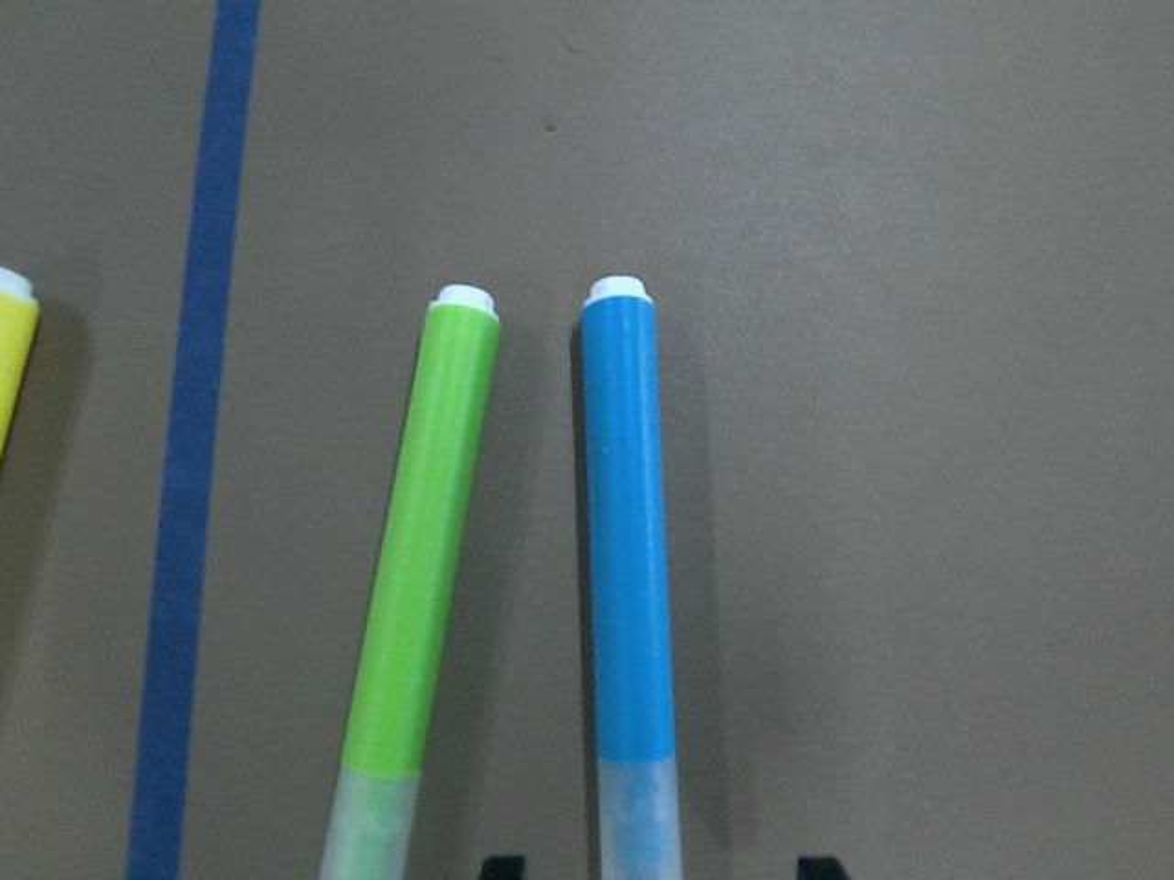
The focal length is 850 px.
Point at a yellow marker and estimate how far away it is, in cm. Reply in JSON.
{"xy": [19, 307], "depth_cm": 17.2}
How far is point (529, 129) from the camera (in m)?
0.193
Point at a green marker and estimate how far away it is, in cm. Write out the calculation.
Pixel: (369, 835)
Endpoints: (376, 579), (450, 593)
Size in pixels = √((450 - 376)² + (593 - 579)²) = 75 px
Physical size ≈ 1.4 cm
Distance = focal length × physical size / size in pixels = 850 × 1.4 / 75 = 15.9 cm
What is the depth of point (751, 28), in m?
0.200
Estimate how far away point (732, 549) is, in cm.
17.8
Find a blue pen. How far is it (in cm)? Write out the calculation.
Pixel: (620, 395)
Endpoints: (594, 580), (667, 577)
Size in pixels = √((667 - 594)² + (580 - 577)²) = 73 px
Physical size ≈ 1.4 cm
Distance = focal length × physical size / size in pixels = 850 × 1.4 / 73 = 16.3 cm
